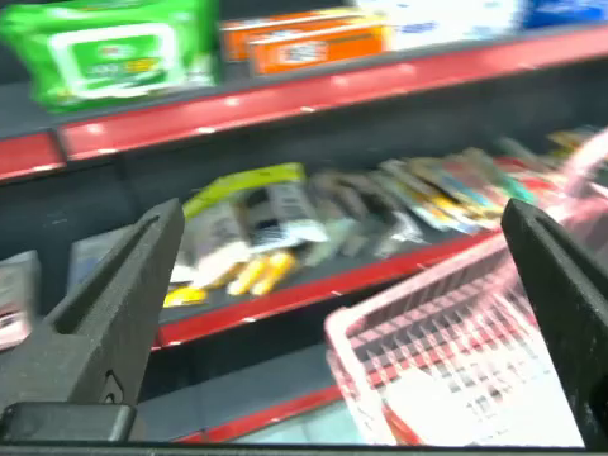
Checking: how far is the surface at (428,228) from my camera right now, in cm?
91.2 centimetres.
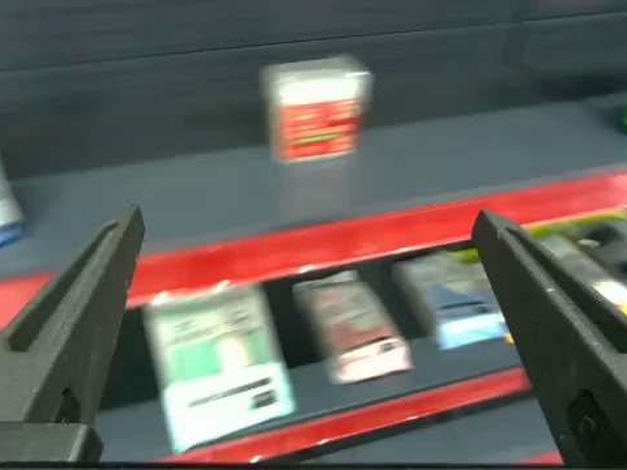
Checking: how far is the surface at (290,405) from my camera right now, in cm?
66.6 centimetres.
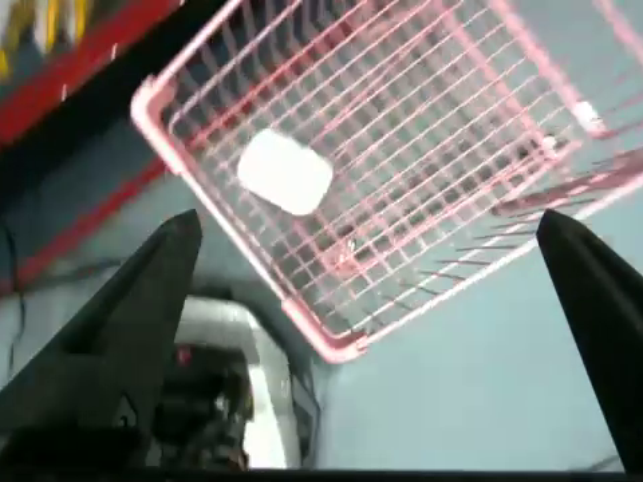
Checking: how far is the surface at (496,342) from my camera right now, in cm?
99.4 centimetres.
